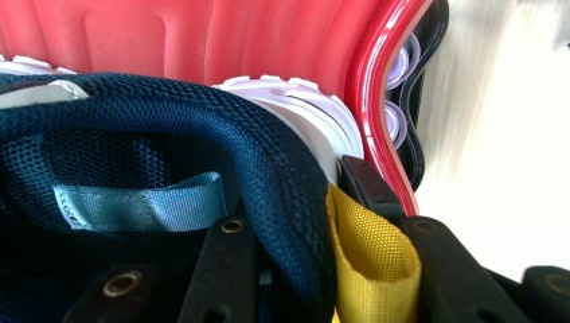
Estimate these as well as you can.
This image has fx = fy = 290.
Query: What is the distance between the camera and the padded navy collar at <269, 162>?
Result: 75 millimeters
Query: What is the distance between the camera and pixel <438, 137>?
Result: 414 millimeters
Query: What is the distance between the camera and pixel <429, 98>?
Result: 410 millimeters
Query: What is the distance between the camera and pixel <524, 128>?
Result: 371 millimeters
